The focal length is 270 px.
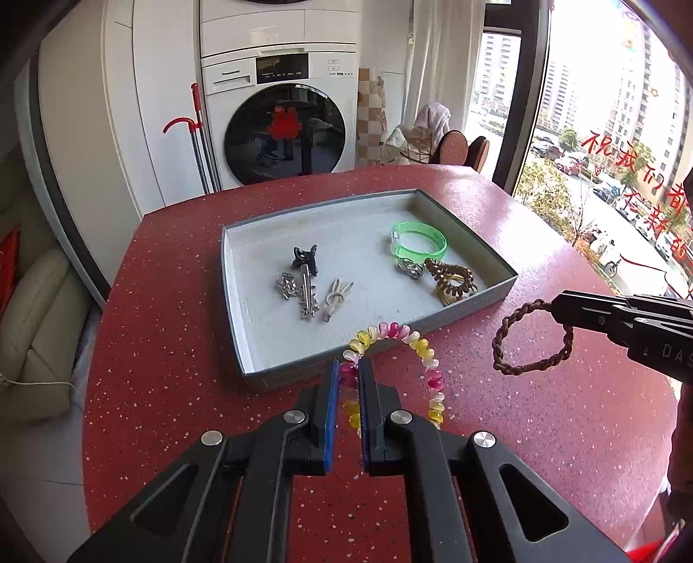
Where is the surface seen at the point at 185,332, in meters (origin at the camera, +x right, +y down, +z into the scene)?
(-0.168, 0.037, 0.236)

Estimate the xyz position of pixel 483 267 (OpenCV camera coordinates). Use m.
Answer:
(0.165, -0.035, 0.299)

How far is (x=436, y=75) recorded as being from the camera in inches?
29.89

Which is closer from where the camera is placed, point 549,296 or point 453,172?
point 549,296

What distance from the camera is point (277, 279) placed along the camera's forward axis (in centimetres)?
28.4

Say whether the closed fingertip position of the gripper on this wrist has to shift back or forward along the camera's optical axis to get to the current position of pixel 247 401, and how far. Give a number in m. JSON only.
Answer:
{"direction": "forward", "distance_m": 0.065}

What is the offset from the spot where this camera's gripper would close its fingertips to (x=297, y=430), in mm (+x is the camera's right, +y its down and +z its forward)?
(-16, 6, -57)

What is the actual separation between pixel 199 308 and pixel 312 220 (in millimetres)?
182

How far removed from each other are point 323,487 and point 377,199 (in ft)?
1.151

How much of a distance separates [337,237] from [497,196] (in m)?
0.379

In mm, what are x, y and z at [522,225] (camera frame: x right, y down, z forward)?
(313, -128, 400)

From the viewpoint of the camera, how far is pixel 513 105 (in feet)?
2.171

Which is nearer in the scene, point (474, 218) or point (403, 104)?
point (474, 218)

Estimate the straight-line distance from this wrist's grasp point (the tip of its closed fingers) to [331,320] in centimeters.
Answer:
12.0

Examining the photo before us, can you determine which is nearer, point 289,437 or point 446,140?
point 289,437

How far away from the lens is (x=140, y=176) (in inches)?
24.91

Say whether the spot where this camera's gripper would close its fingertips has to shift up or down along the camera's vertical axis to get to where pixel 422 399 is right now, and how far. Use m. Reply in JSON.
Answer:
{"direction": "down", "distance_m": 0.049}

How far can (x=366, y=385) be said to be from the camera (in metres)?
0.097

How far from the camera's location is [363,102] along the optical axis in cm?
95.4

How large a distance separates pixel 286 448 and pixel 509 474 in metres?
0.063

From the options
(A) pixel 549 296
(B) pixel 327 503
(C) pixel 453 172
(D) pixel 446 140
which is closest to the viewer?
(B) pixel 327 503

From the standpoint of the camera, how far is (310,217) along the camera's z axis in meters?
0.340

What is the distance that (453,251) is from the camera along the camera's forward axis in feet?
1.069

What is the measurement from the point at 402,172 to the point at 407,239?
0.256 meters

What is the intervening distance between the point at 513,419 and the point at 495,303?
5.33 inches

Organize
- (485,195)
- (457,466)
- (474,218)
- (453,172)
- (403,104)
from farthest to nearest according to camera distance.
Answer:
(403,104) > (453,172) > (485,195) > (474,218) > (457,466)

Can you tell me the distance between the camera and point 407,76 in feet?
3.115
